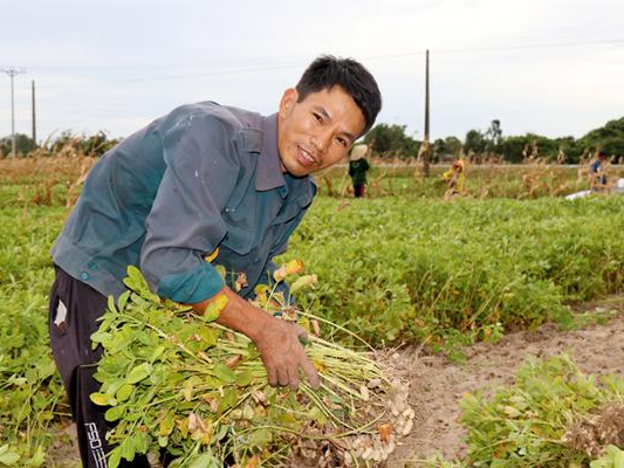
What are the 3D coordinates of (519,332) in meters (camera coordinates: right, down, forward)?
(1.55, 0.74, 5.84)

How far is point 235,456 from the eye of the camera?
193 cm

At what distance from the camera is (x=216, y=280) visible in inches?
74.8

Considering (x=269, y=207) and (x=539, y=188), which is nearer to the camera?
(x=269, y=207)

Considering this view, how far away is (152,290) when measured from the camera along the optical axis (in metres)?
1.97

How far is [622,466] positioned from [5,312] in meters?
2.74

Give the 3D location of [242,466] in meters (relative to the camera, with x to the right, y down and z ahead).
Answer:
(-0.18, 0.59, 1.97)

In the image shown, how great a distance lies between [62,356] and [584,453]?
1.71 meters

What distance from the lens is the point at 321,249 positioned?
19.6 feet

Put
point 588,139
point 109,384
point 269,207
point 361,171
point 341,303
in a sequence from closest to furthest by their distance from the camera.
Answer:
point 109,384
point 269,207
point 341,303
point 361,171
point 588,139

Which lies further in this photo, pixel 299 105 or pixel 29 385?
pixel 29 385

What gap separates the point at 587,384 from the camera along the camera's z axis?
268 centimetres

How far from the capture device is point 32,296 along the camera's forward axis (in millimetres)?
3931

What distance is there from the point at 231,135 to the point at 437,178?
56.2ft

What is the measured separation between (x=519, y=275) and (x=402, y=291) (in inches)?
53.2

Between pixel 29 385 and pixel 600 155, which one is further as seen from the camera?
pixel 600 155

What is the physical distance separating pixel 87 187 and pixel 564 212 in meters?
8.75

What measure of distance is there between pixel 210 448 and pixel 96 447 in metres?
0.58

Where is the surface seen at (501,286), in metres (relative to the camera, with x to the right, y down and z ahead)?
(1.40, 0.38, 5.73)

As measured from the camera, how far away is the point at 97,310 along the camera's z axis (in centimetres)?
230

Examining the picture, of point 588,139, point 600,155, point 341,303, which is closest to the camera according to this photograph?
point 341,303

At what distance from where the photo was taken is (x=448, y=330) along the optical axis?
553 centimetres

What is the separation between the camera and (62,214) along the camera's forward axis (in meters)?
9.79
